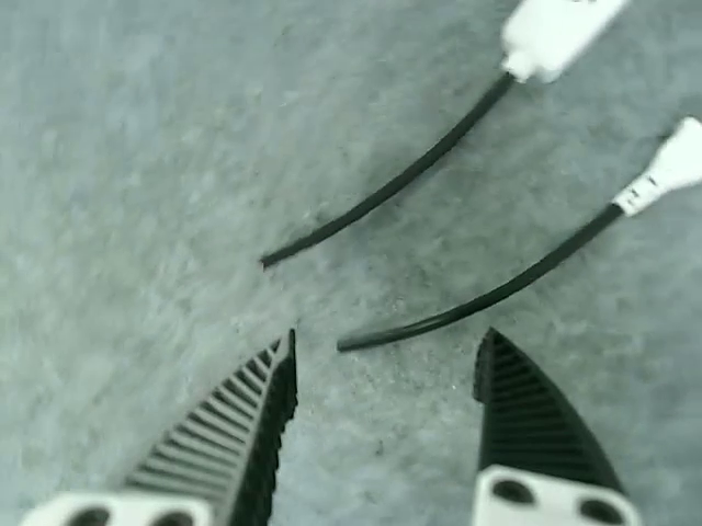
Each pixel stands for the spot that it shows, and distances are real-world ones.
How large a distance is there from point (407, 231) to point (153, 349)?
123 millimetres

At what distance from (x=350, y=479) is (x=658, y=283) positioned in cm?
14.3

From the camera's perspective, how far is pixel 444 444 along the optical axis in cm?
19.7

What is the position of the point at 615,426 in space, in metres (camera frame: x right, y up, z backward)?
(0.101, -0.062, -0.188)

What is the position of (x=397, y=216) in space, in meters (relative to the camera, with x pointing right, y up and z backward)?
(0.020, 0.020, -0.211)

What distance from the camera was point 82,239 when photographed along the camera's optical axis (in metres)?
0.23

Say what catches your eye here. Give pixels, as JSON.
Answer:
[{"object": "black cable", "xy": [343, 345]}]

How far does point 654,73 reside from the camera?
0.20 meters

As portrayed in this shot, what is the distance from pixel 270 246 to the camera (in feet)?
0.71

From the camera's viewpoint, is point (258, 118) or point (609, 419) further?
point (258, 118)

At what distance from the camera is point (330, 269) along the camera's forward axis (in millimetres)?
212

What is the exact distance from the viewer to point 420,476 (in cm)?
19.7

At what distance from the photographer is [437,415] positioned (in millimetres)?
198

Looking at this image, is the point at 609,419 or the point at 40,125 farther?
the point at 40,125

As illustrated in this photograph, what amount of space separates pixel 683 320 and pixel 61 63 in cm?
30.0

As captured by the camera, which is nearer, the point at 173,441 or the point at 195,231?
the point at 173,441

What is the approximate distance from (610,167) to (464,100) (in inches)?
2.56

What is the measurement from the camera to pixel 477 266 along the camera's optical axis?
203 mm
